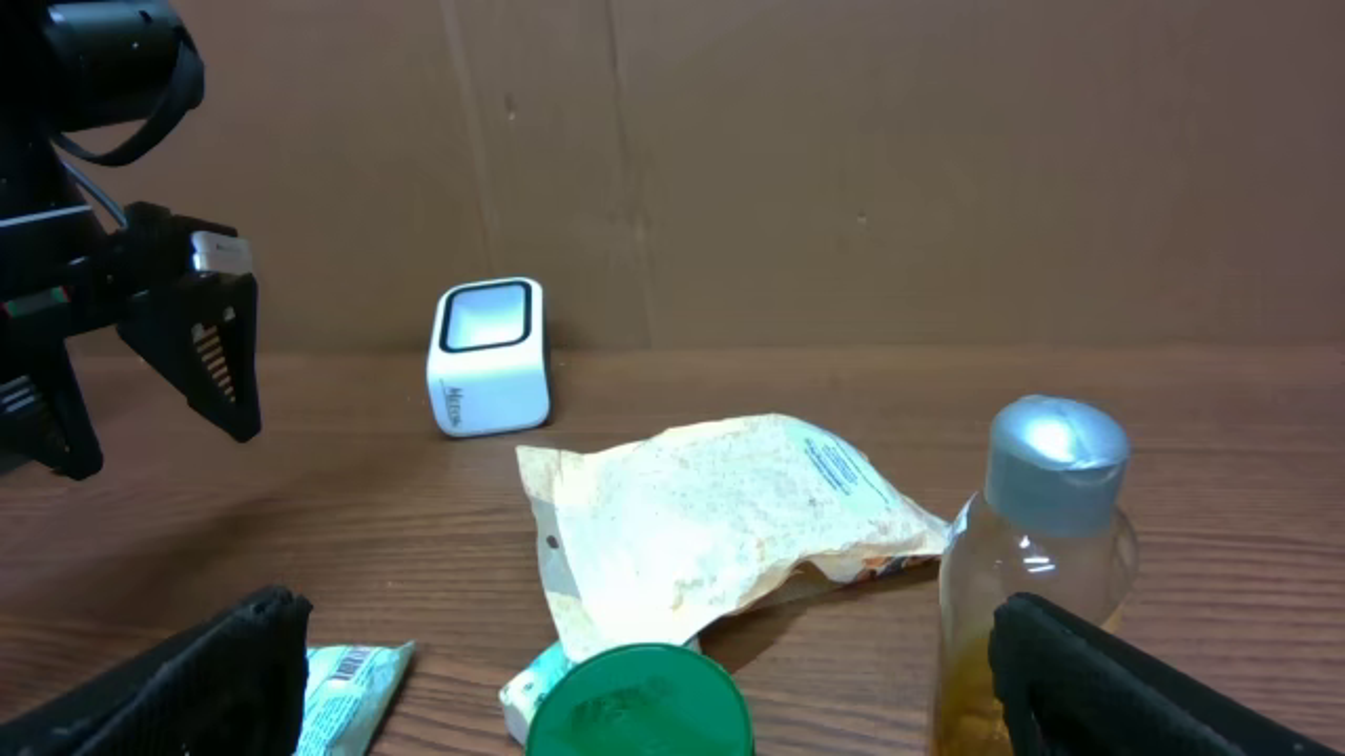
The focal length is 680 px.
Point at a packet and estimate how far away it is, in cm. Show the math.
Pixel: (688, 515)
Edges: (539, 557), (897, 492)
Size in the image = √((897 - 539)² + (557 - 492)²) = 364 px
Actual size ≈ 19.1 cm
Depth = focal length × actual size / size in the image = 680 × 19.1 / 364 = 35.7 cm
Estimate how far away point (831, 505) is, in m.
0.354
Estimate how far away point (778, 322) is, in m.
0.617
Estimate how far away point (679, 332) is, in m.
0.644
